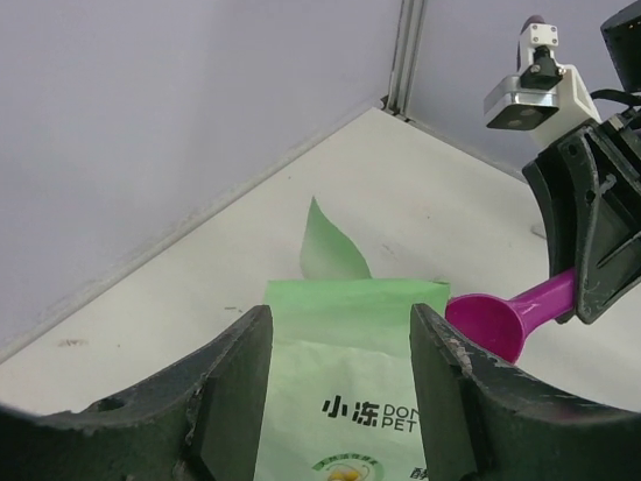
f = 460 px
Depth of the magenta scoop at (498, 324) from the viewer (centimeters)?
28.9 cm
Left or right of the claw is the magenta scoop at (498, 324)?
right
